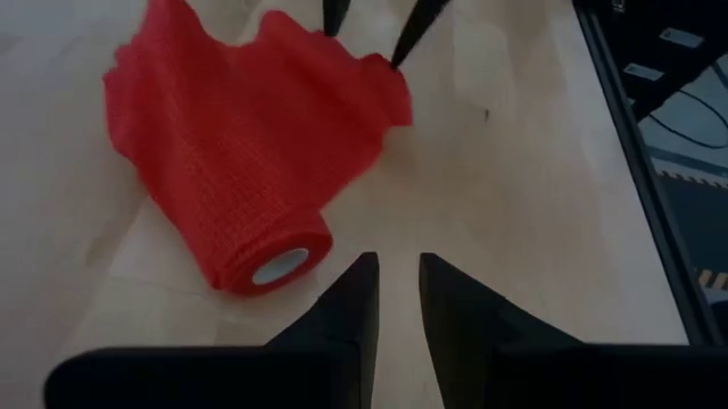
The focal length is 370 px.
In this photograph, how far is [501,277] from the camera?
0.532 ft

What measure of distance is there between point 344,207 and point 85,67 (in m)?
0.14

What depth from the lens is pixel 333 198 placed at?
16.5cm

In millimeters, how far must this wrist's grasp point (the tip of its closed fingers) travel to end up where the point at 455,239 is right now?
66

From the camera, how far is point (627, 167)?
0.743 feet

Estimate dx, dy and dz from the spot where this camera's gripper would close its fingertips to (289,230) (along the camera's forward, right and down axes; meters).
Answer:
(0.004, -0.034, -0.012)

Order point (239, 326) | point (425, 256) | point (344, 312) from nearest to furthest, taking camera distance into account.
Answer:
point (344, 312)
point (425, 256)
point (239, 326)

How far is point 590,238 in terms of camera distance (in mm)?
188

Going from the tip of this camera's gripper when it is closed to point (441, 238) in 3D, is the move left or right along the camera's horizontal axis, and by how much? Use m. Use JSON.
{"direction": "right", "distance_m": 0.024}

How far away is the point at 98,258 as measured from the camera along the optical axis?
0.420 feet

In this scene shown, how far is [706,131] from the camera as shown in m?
1.70

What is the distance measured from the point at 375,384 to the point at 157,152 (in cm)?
11.2

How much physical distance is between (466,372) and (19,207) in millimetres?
159

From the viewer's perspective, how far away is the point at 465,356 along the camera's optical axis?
0.07 metres

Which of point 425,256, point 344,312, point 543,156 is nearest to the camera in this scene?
point 344,312

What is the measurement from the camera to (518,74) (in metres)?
0.25

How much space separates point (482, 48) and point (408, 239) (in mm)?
173

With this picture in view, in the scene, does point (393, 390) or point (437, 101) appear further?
point (437, 101)

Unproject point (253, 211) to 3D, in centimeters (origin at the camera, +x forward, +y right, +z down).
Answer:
(11.5, -3.6, 0.1)

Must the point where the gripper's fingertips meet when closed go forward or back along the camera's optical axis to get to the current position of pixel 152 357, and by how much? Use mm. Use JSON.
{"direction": "back", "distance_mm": 75}

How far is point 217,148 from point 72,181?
65mm

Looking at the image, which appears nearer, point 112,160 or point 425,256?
point 425,256

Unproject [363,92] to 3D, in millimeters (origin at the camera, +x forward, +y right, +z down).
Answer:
(171, -2, -54)

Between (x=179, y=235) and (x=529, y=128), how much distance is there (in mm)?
199

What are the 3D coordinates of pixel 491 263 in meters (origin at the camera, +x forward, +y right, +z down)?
(0.165, 0.056, 0.025)

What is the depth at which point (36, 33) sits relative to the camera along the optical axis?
175mm

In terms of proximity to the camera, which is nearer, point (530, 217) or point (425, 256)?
point (425, 256)
